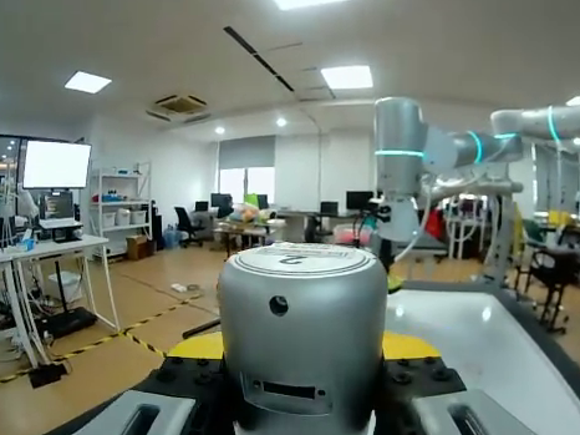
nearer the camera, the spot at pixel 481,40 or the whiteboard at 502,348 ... The whiteboard at 502,348
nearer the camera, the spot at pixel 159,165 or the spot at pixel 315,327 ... The spot at pixel 315,327
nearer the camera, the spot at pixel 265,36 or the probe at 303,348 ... The probe at 303,348
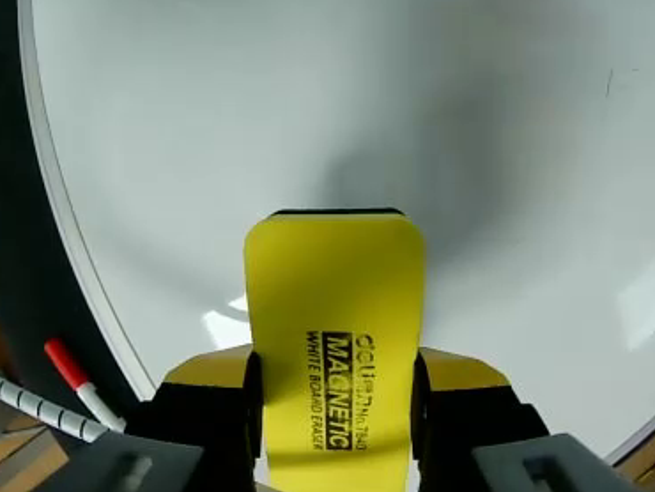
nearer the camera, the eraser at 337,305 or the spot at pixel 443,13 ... The eraser at 337,305
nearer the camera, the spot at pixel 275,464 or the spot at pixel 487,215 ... The spot at pixel 275,464
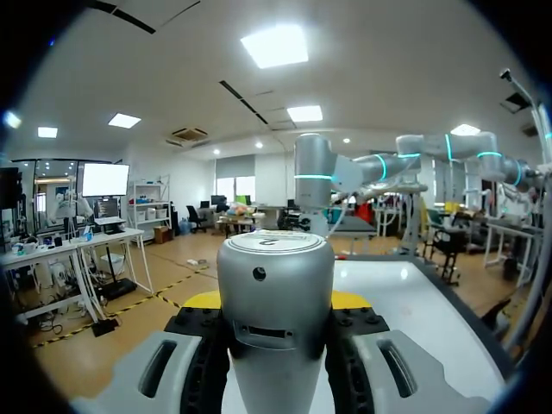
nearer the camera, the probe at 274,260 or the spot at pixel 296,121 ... The probe at 274,260
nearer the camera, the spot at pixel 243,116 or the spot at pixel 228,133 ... The spot at pixel 243,116
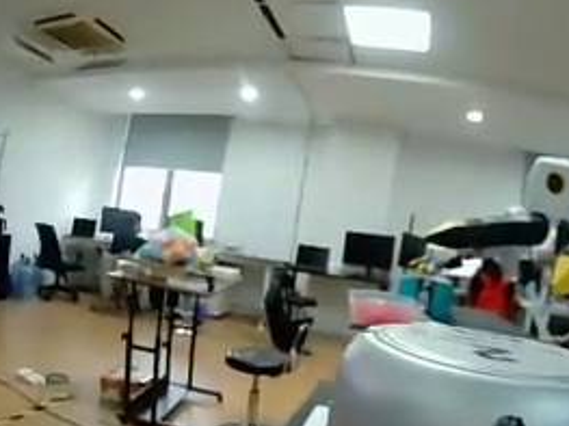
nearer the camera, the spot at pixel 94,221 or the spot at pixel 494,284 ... The spot at pixel 494,284
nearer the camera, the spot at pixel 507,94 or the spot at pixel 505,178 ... The spot at pixel 507,94
